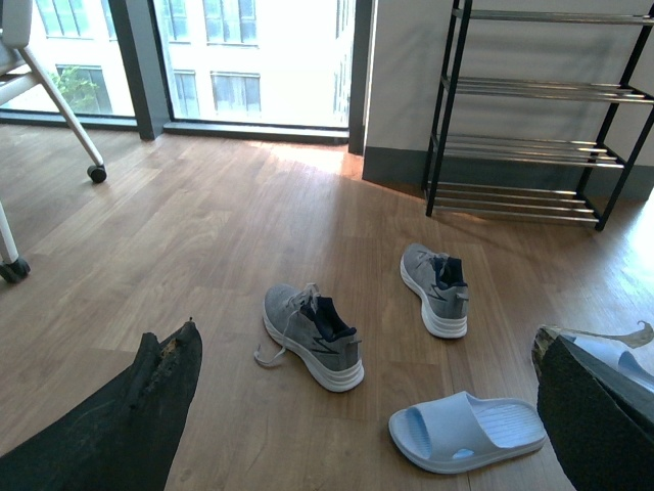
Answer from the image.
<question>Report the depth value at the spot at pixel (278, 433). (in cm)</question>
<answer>Around 62.7 cm</answer>
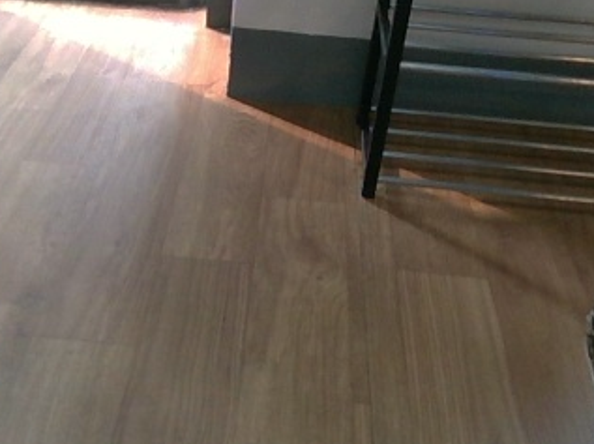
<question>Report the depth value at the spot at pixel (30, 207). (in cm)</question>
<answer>Around 90.2 cm</answer>
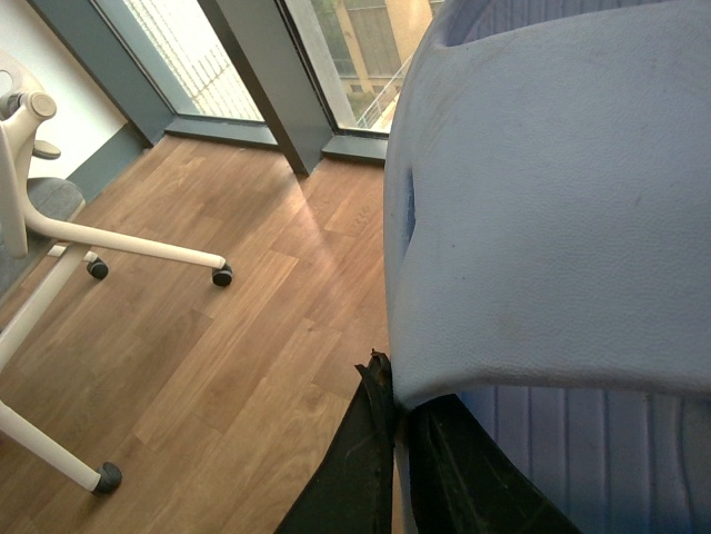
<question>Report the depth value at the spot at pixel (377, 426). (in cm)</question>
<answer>Around 7.1 cm</answer>
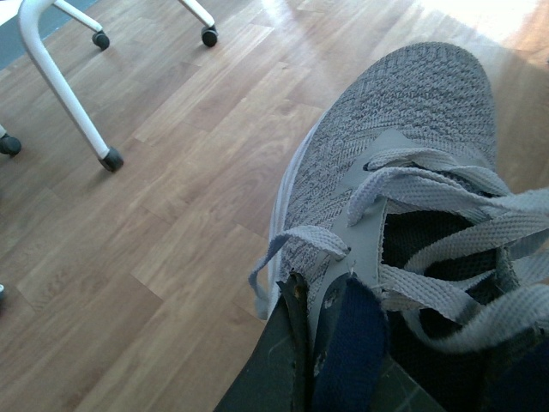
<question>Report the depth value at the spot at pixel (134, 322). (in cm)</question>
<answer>Around 61.8 cm</answer>
